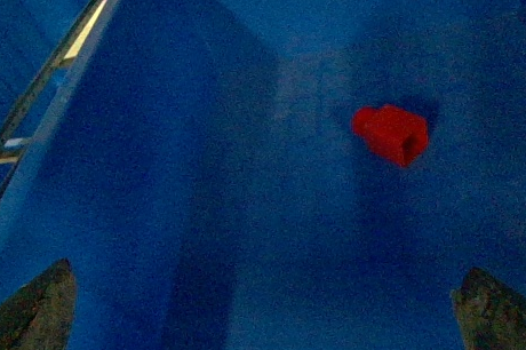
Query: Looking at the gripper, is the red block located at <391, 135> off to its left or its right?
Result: right
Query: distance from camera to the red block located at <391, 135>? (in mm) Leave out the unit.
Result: 363
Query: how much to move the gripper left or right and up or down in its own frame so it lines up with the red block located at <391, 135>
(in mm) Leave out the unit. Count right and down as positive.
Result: 122, 88
